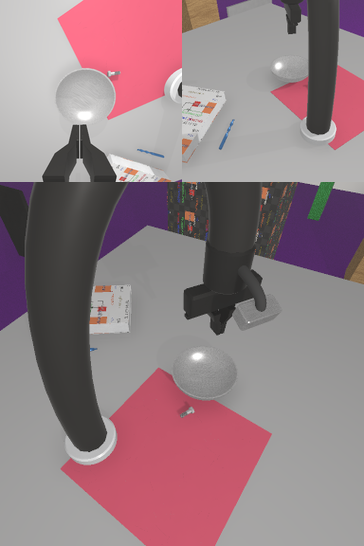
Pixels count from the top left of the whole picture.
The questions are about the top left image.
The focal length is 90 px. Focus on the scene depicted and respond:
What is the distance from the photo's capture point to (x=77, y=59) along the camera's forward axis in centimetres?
22.4

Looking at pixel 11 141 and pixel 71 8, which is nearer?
pixel 71 8

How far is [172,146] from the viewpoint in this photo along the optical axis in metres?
0.33

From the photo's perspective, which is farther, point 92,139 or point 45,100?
point 92,139

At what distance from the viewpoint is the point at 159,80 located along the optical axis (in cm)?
26.3

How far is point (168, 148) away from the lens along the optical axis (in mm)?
331

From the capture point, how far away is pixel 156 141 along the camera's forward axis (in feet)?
1.04

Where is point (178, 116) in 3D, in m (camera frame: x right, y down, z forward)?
(0.246, 0.081, 0.301)

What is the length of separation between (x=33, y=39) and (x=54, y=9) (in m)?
0.07

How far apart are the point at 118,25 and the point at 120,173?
0.42 meters

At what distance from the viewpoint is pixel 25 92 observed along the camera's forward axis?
0.22 m

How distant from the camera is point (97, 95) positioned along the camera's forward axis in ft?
0.81

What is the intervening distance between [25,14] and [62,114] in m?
0.23

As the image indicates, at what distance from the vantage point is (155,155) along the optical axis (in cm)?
33.4

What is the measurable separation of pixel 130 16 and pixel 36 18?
0.635 ft

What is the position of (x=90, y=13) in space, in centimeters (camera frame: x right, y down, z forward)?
(-0.7, -15.2, 20.6)

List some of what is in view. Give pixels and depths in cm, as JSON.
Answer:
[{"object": "bolt", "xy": [112, 73], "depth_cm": 23.2}, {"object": "book", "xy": [136, 173], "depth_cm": 30.1}, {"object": "bowl", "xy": [85, 96], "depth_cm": 24.3}]
